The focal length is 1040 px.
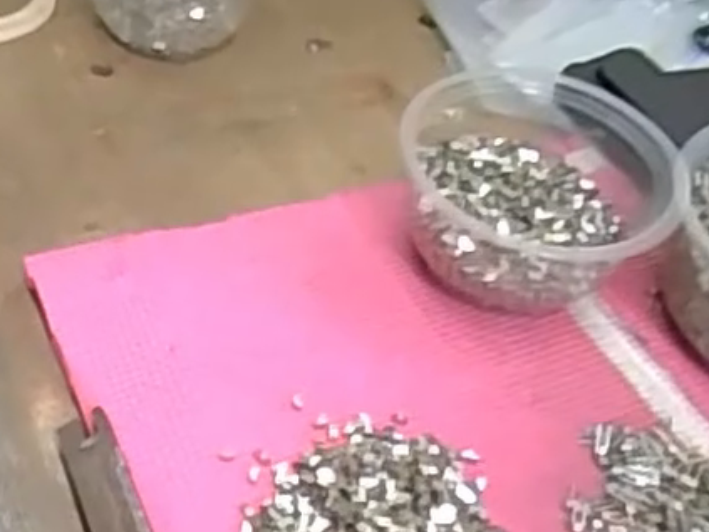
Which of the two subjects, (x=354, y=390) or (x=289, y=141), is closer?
(x=354, y=390)

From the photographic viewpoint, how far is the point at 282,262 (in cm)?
46.3

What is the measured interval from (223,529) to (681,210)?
0.218m

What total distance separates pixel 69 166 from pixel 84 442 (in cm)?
16.8

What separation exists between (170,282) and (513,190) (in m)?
0.159

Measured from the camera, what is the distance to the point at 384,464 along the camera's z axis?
0.398 meters

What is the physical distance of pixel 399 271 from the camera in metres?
0.480

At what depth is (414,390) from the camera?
1.431 feet

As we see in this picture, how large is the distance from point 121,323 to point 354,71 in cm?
23.9

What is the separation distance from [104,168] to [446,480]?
226 mm

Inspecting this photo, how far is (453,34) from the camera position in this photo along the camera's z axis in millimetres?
635

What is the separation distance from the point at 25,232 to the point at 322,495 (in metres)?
0.190

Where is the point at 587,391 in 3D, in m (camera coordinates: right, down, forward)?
(0.092, 0.052, 0.458)

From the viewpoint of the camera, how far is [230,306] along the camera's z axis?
44.0 centimetres

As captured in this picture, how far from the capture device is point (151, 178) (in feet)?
1.643

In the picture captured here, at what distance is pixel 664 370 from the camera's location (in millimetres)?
476

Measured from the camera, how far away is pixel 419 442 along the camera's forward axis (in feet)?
1.344

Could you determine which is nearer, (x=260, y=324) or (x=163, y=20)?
(x=260, y=324)

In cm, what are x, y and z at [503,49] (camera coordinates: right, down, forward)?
(8.0, -12.3, 62.0)

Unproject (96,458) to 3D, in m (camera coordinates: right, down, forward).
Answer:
(-0.097, 0.072, 0.378)
